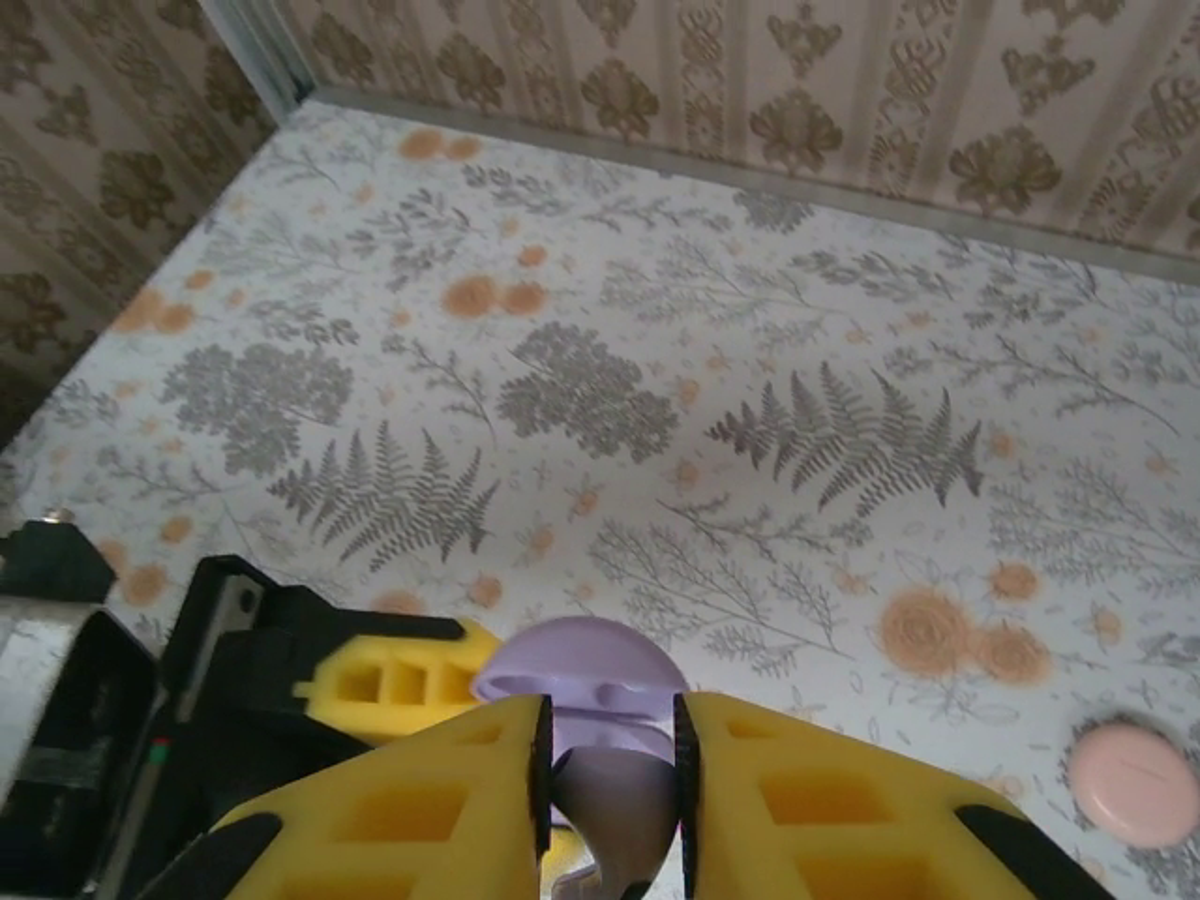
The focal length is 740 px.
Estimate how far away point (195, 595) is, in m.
0.186
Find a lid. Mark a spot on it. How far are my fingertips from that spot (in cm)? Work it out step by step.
Where the fingertips would meet: at (614, 728), depth ≈ 9.3 cm
Lid: at (593, 664), depth ≈ 15.0 cm
Ahead = object depth − fingertip depth = 15.0 − 9.3 = 5.7 cm
Right of the fingertips ≈ -0.4 cm
Down from the fingertips ≈ 0.9 cm
Straight-line distance = √(ahead² + right² + down²) = √(5.7² + (-0.4)² + 0.9²) = 5.8 cm
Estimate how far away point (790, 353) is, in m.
0.468
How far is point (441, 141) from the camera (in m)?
0.618
